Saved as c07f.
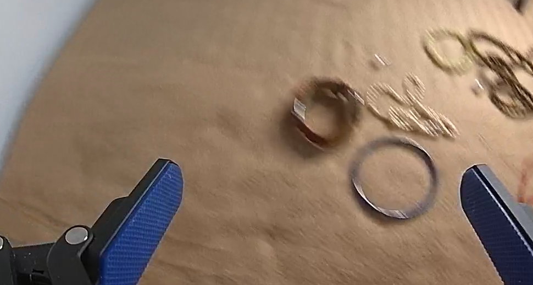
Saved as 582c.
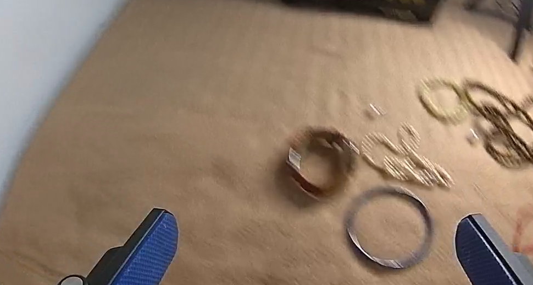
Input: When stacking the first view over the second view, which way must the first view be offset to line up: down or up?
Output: down
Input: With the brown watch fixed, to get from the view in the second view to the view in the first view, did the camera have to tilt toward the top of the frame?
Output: no
